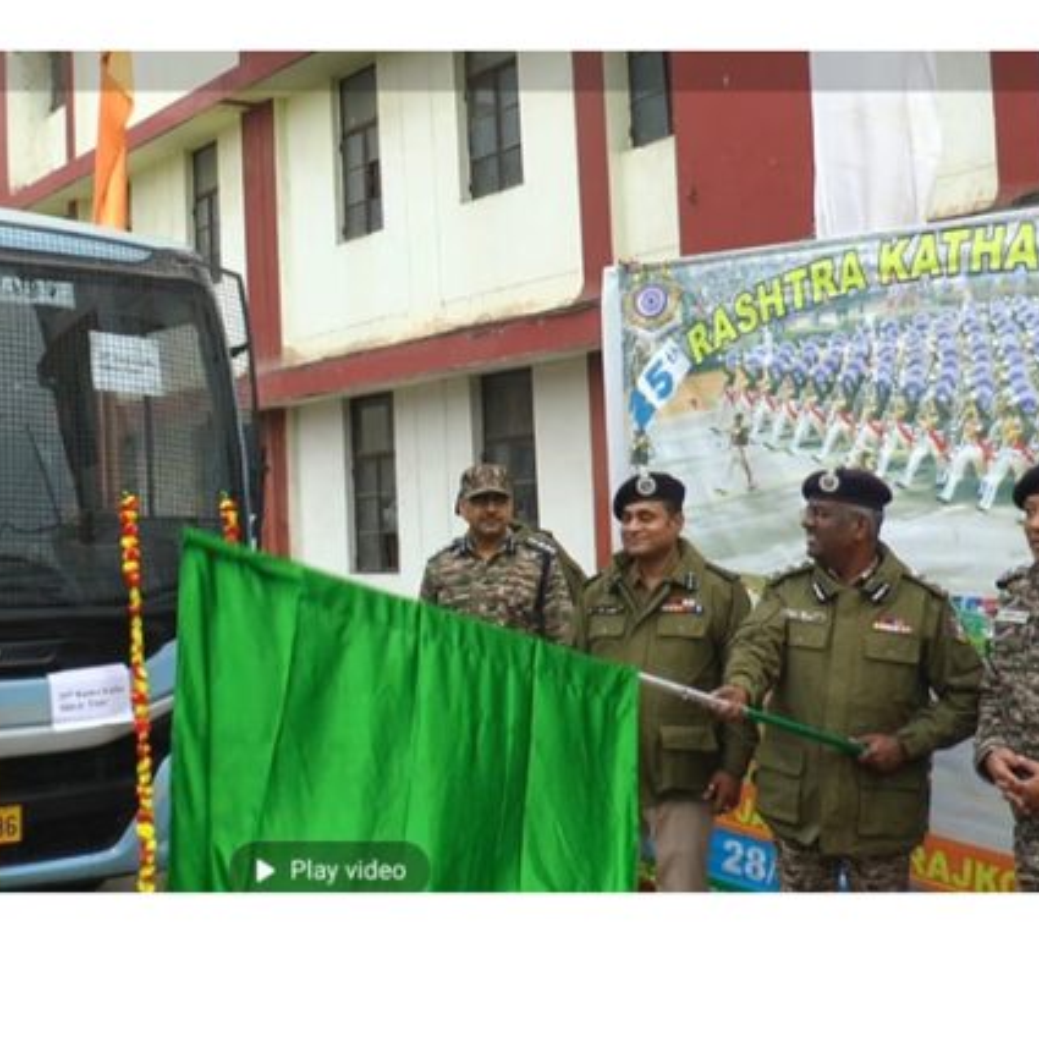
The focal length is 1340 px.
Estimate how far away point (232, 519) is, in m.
3.949
